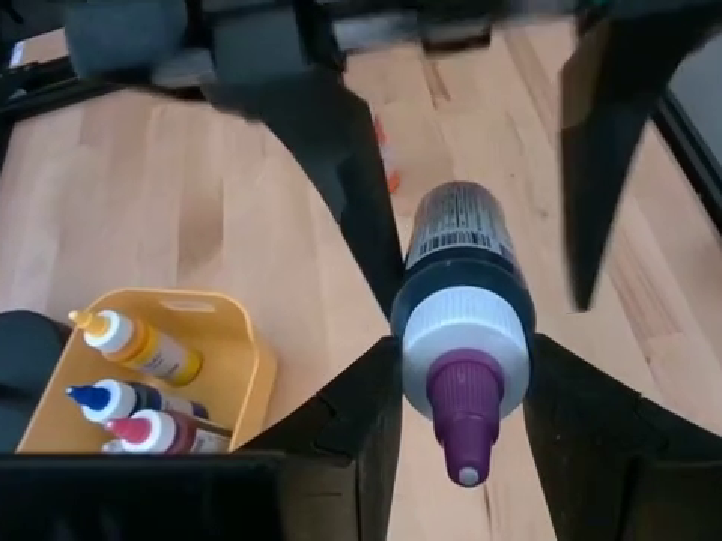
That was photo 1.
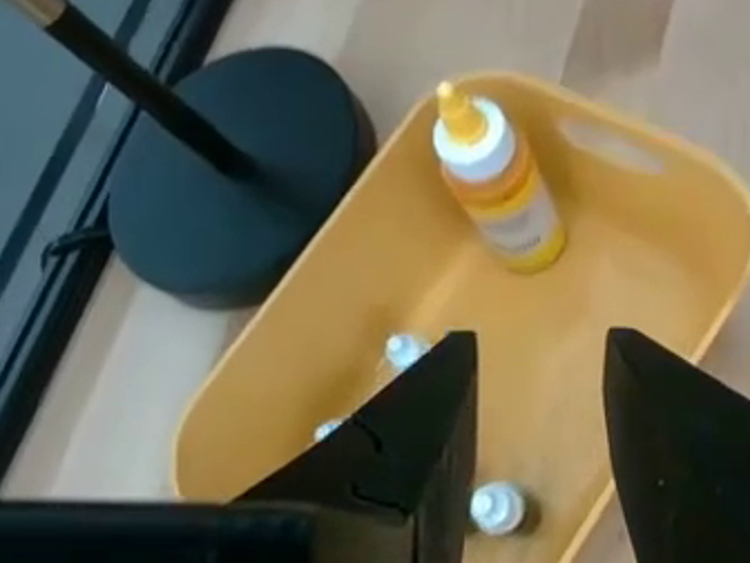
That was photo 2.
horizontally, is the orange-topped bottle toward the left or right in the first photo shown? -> left
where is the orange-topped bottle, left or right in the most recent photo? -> right
